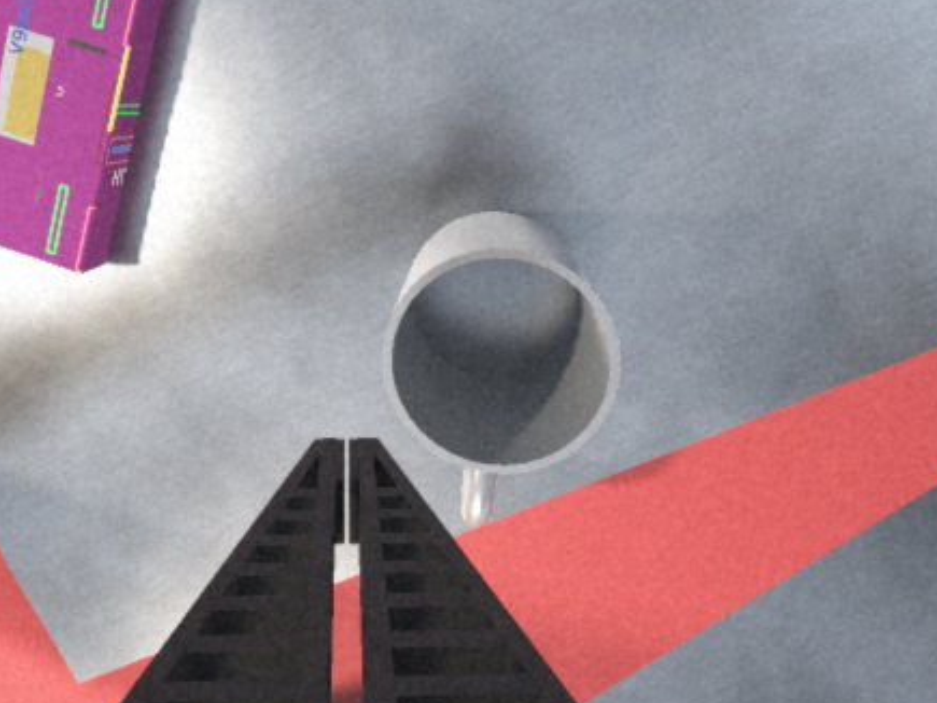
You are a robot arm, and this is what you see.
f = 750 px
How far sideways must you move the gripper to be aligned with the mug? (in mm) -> 64 millimeters right
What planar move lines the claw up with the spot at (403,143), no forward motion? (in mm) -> 24 millimeters right, then 57 millimeters up
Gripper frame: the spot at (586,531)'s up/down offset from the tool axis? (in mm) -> 113 millimeters down
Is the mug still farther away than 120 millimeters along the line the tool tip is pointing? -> yes
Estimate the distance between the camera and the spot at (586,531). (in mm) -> approx. 333 millimeters
